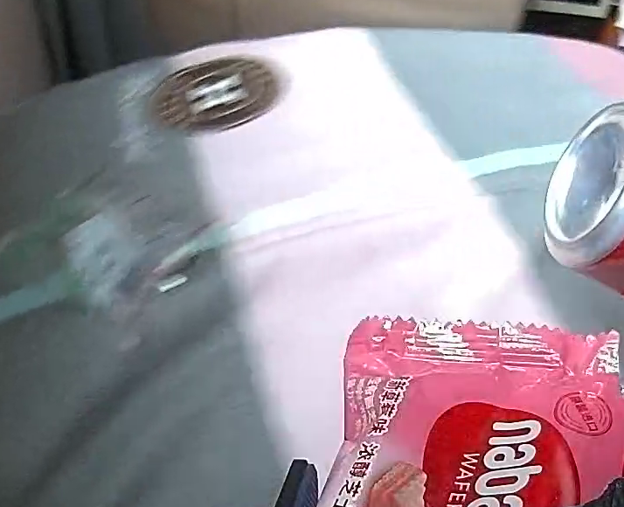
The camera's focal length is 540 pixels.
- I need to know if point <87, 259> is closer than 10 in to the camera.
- Yep.
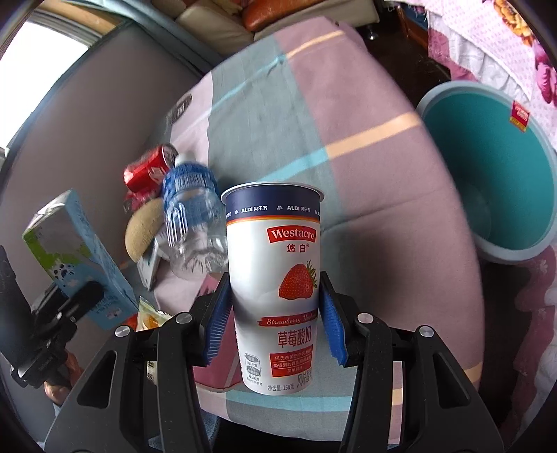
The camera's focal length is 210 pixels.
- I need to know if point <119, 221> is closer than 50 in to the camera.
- Yep.
